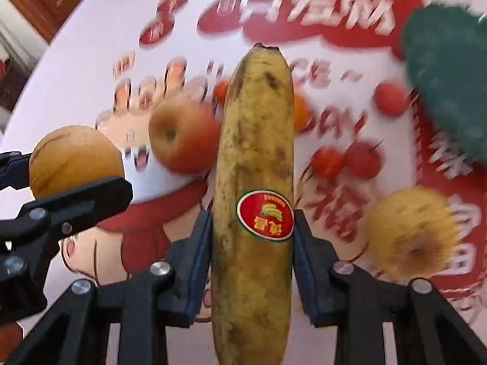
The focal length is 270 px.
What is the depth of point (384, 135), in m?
0.221
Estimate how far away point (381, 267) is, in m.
0.157
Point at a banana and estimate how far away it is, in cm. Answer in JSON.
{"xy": [253, 219], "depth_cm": 9.5}
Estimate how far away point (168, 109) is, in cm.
20.2
